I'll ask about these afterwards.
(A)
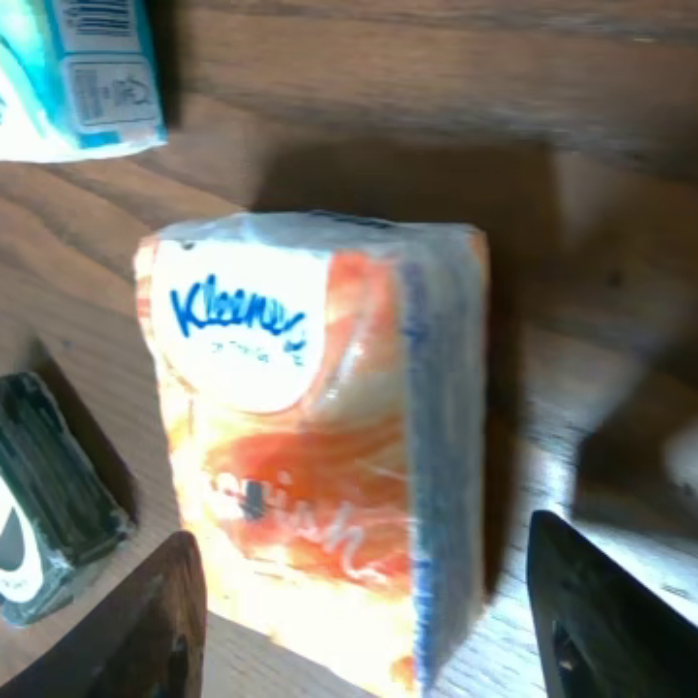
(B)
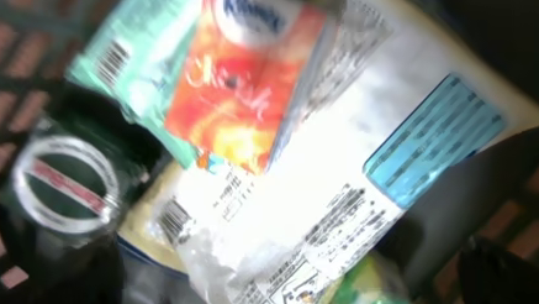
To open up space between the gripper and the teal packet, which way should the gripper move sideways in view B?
right
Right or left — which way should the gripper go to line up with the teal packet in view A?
left
